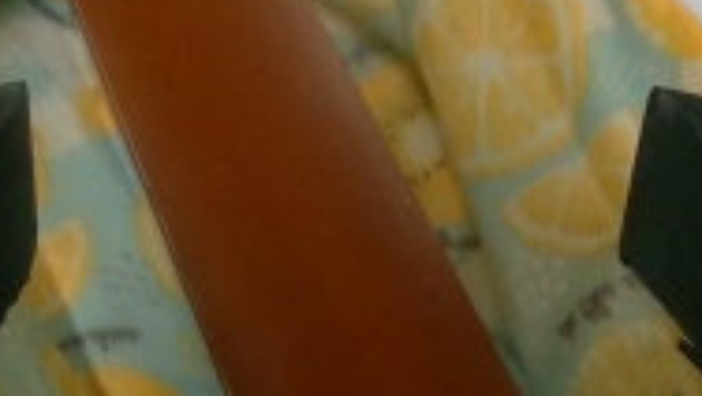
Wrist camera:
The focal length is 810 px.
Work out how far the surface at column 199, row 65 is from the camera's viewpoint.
Roughly 166 millimeters.
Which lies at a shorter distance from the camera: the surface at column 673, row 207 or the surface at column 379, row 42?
Should be the surface at column 673, row 207.
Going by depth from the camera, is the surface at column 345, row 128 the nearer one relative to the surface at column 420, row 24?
yes
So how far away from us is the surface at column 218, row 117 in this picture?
Roughly 163 millimeters from the viewpoint.
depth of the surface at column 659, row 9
240 millimeters, roughly.
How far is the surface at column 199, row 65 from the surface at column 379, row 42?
77 millimeters
